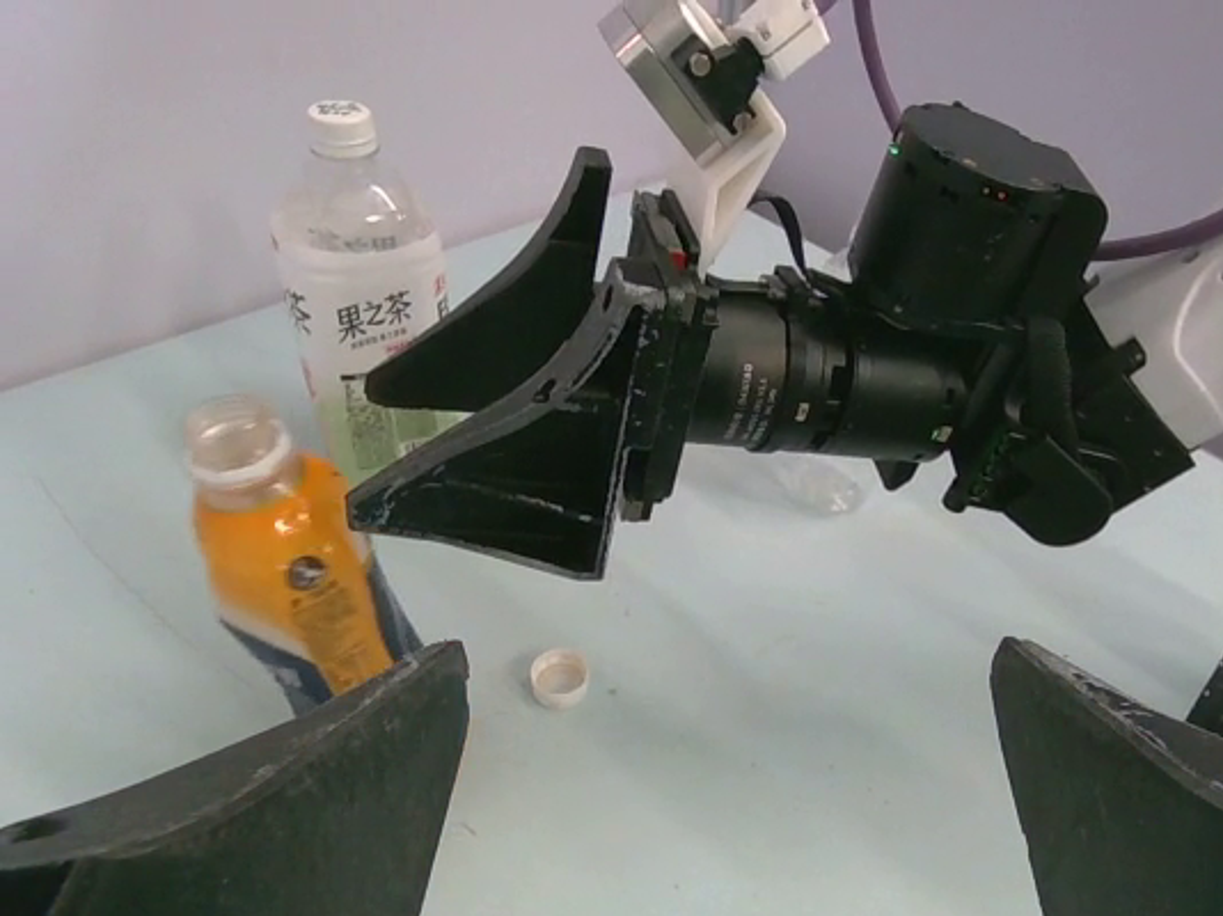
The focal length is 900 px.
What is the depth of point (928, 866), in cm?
44.6
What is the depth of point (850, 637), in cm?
54.3
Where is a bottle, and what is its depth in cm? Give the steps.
Pixel: (358, 250)
Edge pixels: (286, 307), (445, 264)
Size in pixels = sqrt((445 - 286)**2 + (307 - 264)**2) = 165 px
Actual size ~ 8.7 cm
Depth = focal length * actual size / size in pixels = 900 * 8.7 / 165 = 47.5 cm
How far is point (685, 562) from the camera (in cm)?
56.8
